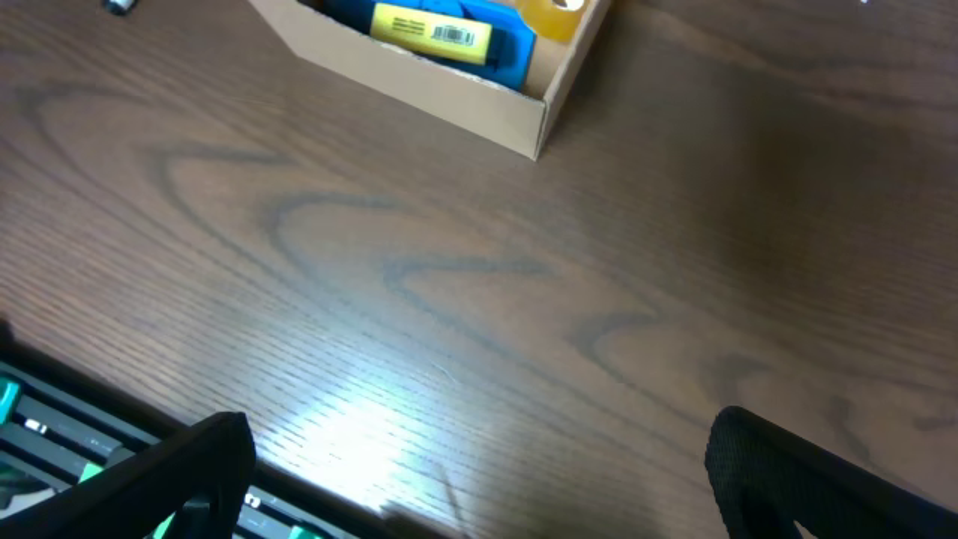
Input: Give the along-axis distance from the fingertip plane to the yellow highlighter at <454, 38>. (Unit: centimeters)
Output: 26.4 centimeters
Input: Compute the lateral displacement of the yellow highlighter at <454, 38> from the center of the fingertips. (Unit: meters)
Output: 0.015 meters to the left
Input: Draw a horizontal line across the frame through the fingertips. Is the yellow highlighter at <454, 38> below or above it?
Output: above
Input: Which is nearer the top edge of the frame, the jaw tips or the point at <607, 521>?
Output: the jaw tips
